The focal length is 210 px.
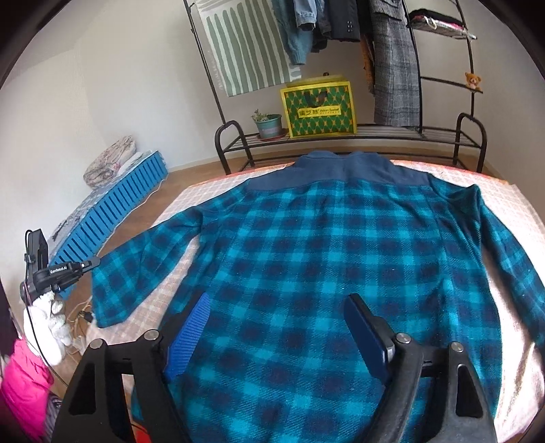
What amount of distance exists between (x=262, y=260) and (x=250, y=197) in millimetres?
193

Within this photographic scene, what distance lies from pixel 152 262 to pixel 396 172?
1.949 ft

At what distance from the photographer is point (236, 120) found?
4.432 ft

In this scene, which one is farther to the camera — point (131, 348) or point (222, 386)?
point (222, 386)

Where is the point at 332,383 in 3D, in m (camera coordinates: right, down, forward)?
(0.061, 0.155, 0.176)

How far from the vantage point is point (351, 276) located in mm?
271

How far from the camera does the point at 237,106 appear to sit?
4.162 ft

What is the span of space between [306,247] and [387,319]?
0.552 ft

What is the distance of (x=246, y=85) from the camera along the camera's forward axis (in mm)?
869

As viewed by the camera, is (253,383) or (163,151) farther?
(163,151)

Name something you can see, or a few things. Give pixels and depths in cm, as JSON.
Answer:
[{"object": "blue plaid shirt", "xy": [324, 259], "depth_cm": 30.4}]

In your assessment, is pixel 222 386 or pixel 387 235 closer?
pixel 222 386

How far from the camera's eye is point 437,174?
0.392 meters

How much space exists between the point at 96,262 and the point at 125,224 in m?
1.427

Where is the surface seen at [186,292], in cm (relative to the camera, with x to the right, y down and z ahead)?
(-15.3, 9.8, 33.2)

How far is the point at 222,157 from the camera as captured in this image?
109.3 cm

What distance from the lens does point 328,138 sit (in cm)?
92.0

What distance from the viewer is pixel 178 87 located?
4.092 feet
